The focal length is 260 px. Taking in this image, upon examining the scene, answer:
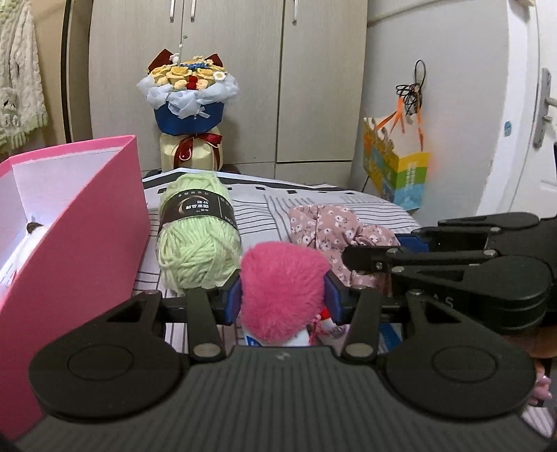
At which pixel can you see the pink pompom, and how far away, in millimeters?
(282,289), 132 millimeters

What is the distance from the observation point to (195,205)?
0.208m

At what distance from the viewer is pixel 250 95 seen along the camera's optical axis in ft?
2.787

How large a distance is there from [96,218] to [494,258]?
0.235m

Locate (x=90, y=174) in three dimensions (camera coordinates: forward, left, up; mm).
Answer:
(227, 209, 43)

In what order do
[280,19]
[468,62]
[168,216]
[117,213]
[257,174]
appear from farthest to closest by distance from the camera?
[257,174] → [280,19] → [468,62] → [168,216] → [117,213]

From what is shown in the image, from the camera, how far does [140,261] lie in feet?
0.768

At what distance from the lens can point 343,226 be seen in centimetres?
19.3

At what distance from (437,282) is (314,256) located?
2.82 inches

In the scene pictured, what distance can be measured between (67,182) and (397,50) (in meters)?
0.984

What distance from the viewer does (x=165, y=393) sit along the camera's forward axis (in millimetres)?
41

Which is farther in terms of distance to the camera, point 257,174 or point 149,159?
point 257,174

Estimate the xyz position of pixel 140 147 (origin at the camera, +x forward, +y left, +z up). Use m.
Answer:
(0.821, 0.510, 0.242)

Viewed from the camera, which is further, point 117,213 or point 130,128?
point 130,128

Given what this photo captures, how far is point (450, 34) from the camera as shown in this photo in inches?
18.00

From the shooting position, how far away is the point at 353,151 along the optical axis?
1071mm

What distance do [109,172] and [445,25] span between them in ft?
2.693

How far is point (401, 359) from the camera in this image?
5.2 cm

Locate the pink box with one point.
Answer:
[80, 223]
